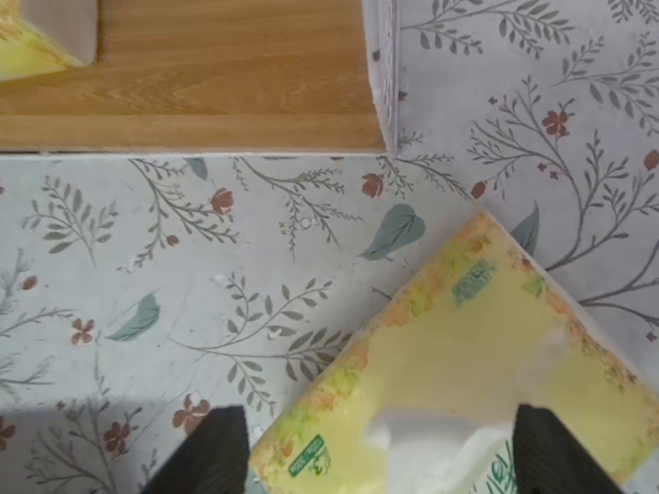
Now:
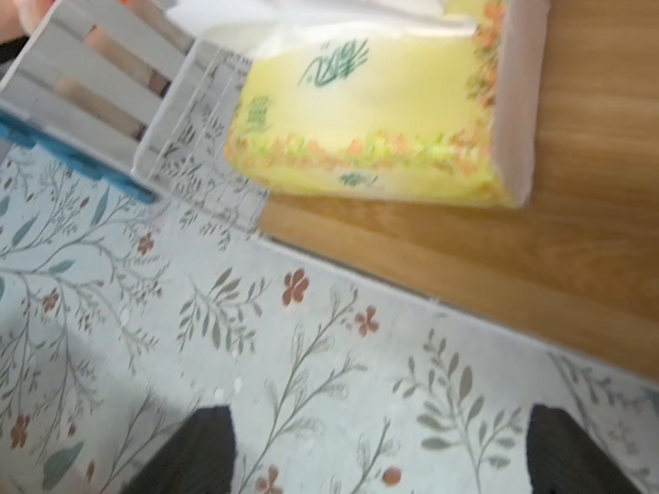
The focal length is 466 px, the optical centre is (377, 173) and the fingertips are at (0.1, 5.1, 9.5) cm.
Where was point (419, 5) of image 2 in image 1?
out of view
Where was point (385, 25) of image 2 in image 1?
out of view
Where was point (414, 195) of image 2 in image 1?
out of view
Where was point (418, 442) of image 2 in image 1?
[47, 251]
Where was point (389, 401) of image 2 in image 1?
[21, 236]
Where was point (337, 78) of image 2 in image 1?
out of view
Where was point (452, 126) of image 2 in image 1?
out of view
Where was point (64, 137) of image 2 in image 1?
out of view
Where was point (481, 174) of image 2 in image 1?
[26, 35]
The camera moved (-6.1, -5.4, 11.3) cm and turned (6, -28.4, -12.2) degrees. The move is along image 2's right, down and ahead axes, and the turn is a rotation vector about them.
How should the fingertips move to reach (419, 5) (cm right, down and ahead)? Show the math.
Same point in image 1: out of view, so can't triangulate
Estimated depth ≈ 16.6 cm
Right of the camera ≈ 1.5 cm
Down from the camera ≈ -5.6 cm
Offset = (right, down, depth) − fingertips = (1.5, -5.6, 16.6) − (0.1, 5.1, 9.5) = (1.4, -10.7, 7.1) cm
Between the fingers? no
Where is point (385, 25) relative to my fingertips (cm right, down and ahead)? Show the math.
Same point in image 1: out of view, so can't triangulate
Estimated depth ≈ 16.7 cm
Right of the camera ≈ 0.3 cm
Down from the camera ≈ -4.9 cm
Offset = (right, down, depth) − fingertips = (0.3, -4.9, 16.7) − (0.1, 5.1, 9.5) = (0.2, -10.0, 7.2) cm
Between the fingers? no
